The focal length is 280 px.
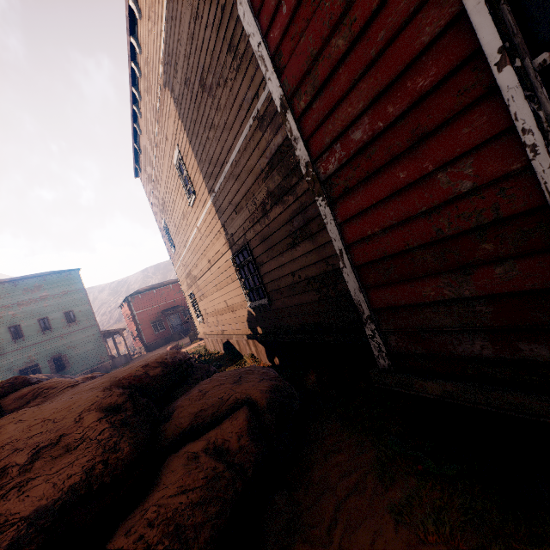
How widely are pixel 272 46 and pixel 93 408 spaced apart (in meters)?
4.39

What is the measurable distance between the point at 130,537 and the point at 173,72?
8942mm

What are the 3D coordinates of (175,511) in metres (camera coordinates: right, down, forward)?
(-0.79, 1.88, 2.19)

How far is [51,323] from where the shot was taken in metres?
26.1

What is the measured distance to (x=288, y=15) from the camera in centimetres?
232

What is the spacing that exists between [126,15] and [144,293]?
3005 centimetres

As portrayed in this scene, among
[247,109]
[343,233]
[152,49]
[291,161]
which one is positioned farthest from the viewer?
[152,49]

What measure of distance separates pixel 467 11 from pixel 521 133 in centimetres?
66

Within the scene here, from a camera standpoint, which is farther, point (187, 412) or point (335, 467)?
point (187, 412)

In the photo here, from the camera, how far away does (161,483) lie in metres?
2.52

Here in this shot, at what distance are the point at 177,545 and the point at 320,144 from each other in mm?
3344

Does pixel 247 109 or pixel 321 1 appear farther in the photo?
pixel 247 109

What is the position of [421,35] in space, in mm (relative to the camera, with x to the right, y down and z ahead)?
(839, -1371, 1575)

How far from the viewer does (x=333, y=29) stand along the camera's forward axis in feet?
6.63

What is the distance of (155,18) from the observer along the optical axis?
7.04m

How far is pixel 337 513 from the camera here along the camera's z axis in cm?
256

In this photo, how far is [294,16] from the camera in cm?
229

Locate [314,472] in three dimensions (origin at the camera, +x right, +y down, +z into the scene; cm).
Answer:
(46, 227, 317)

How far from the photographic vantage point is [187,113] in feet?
23.4

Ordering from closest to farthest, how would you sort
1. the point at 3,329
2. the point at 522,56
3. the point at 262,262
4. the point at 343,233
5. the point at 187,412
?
the point at 522,56 → the point at 343,233 → the point at 187,412 → the point at 262,262 → the point at 3,329

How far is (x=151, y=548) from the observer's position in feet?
6.41

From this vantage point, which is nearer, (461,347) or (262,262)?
(461,347)

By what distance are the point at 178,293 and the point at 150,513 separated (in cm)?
3604
